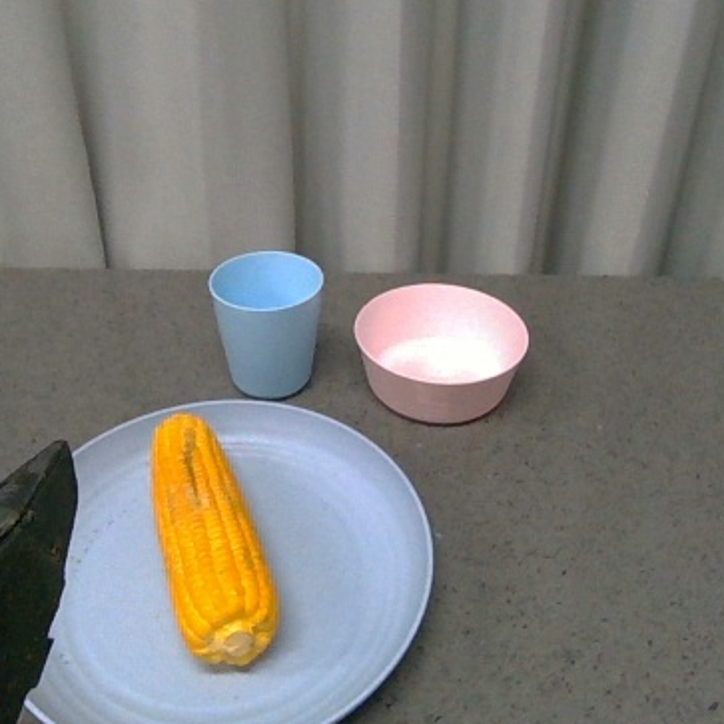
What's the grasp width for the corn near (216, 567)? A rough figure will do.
0.05 m
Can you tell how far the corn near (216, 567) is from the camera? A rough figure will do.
0.37 m
